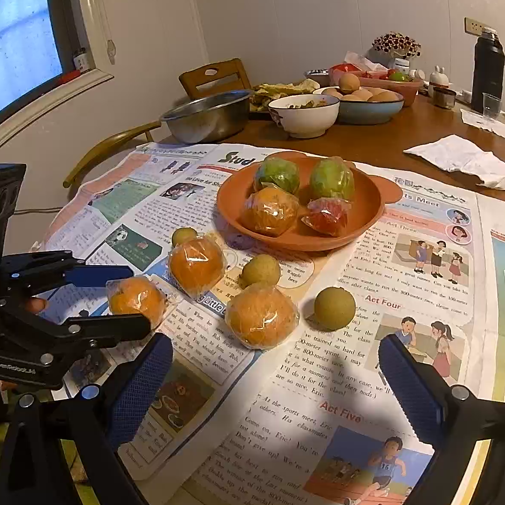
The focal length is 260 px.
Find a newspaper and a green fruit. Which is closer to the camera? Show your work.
Newspaper: pixel (289, 441), depth ≈ 11.5 cm
Green fruit: pixel (334, 304), depth ≈ 14.6 cm
Comparison: 11.5 < 14.6
Answer: newspaper
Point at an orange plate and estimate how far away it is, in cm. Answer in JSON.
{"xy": [375, 192], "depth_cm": 21.4}
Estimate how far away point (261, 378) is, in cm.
14.3
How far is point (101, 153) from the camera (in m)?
0.826
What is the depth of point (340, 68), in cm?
55.5
